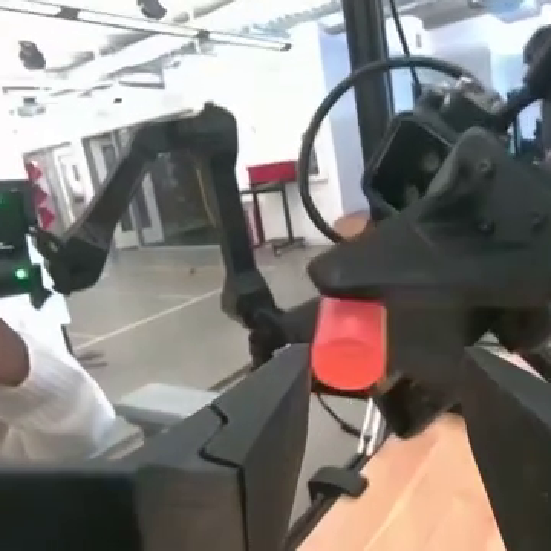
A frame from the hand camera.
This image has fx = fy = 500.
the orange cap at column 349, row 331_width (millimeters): 18
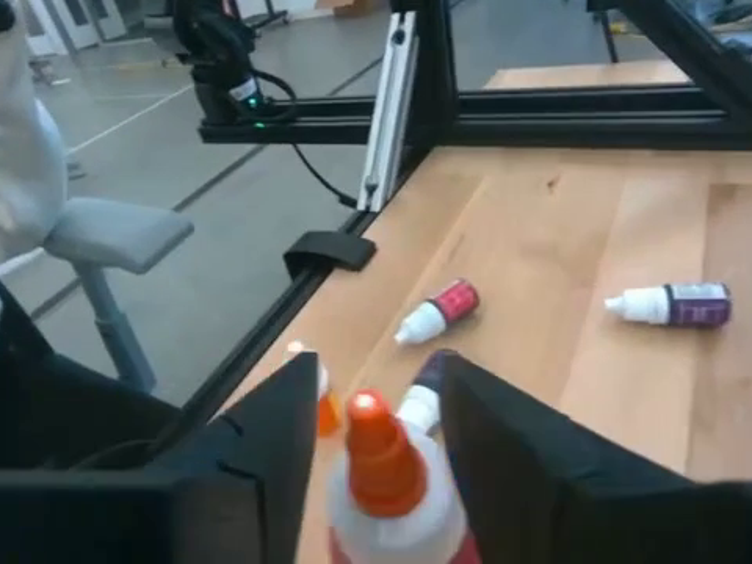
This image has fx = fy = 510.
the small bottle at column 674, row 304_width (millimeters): 18
